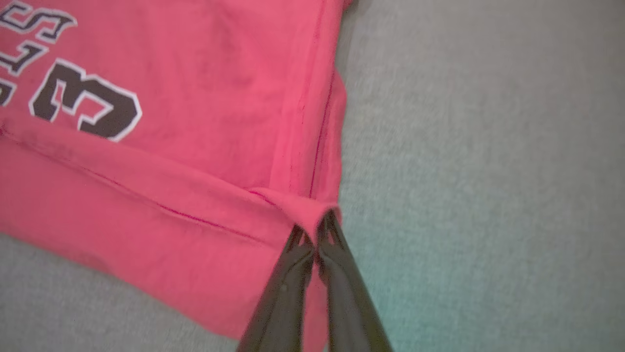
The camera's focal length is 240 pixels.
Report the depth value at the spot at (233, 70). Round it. 0.15 metres
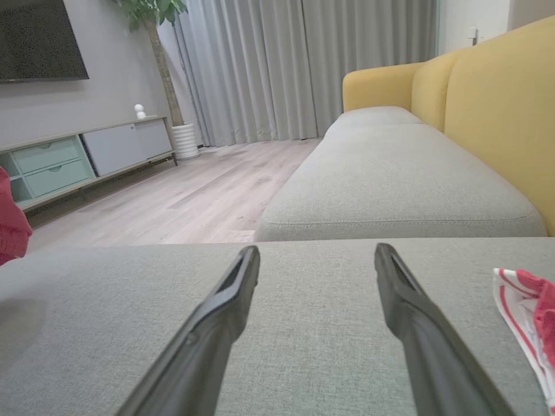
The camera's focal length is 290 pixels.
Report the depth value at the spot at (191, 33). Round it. 3.65 metres
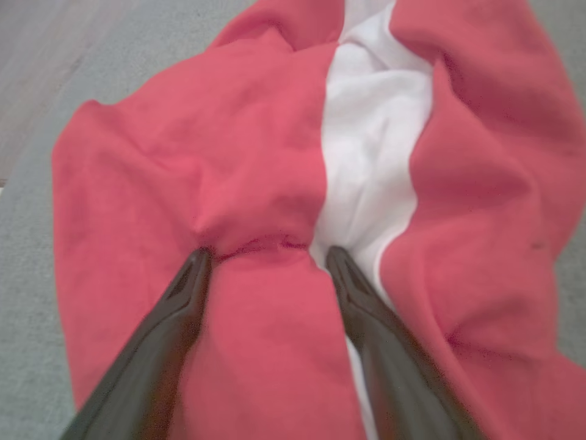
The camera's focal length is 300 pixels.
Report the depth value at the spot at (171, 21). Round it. 0.22 metres
